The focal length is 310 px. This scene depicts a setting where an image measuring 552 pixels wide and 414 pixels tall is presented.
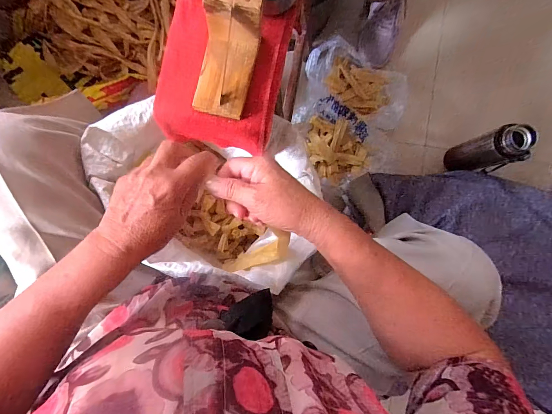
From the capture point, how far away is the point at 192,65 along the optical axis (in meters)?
0.39

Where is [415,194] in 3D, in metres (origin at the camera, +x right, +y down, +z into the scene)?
(0.297, -0.023, 0.690)

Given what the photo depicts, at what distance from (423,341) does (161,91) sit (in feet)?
1.31

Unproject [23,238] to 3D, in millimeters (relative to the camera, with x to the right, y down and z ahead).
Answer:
(-304, 38, 351)

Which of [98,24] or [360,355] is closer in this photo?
[360,355]

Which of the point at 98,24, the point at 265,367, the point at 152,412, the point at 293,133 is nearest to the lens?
the point at 152,412

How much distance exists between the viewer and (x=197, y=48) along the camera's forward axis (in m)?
0.39

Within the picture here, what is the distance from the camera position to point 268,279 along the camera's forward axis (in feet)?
1.50

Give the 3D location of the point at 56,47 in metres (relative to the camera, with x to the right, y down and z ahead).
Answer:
(-0.539, -0.388, 0.745)

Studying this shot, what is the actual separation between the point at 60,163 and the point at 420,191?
0.67 m

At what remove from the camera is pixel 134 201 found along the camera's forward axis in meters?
0.29

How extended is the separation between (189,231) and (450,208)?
1.689ft

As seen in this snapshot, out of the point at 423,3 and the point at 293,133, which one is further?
the point at 423,3

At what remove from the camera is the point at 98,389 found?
0.618ft

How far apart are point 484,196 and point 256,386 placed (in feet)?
2.06

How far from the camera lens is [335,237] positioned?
0.987ft

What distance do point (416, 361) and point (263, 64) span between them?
1.232ft

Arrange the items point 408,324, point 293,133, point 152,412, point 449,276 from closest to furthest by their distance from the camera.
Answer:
point 152,412 < point 408,324 < point 449,276 < point 293,133

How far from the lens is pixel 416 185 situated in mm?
700

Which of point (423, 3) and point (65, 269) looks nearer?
point (65, 269)

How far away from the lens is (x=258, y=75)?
39.9 centimetres

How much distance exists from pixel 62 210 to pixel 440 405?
44.7cm

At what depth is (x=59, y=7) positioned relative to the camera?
68.8 centimetres
